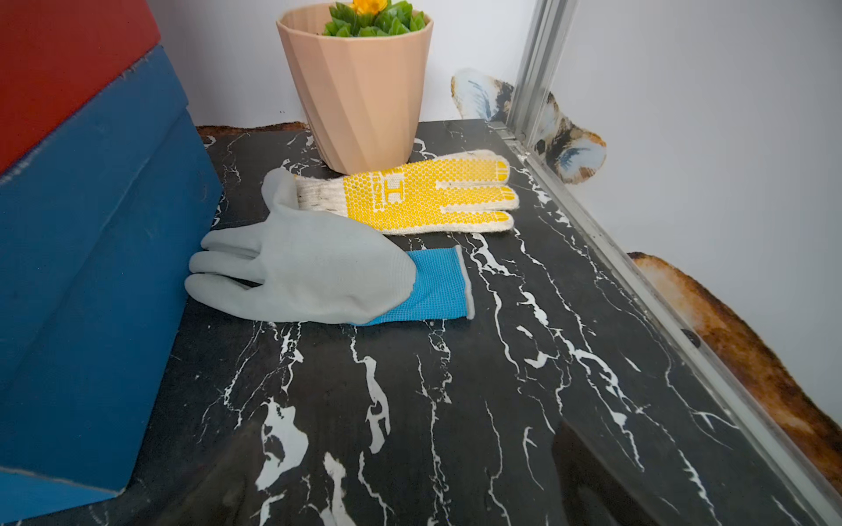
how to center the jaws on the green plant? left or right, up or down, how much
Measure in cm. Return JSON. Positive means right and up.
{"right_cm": -1.7, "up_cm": 14.9}
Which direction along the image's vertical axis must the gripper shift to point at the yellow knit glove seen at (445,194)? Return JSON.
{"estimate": "up"}
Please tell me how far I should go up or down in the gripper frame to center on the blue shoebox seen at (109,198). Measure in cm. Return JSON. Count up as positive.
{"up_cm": 4.8}
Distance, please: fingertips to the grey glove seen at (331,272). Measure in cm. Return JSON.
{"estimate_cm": 13.4}
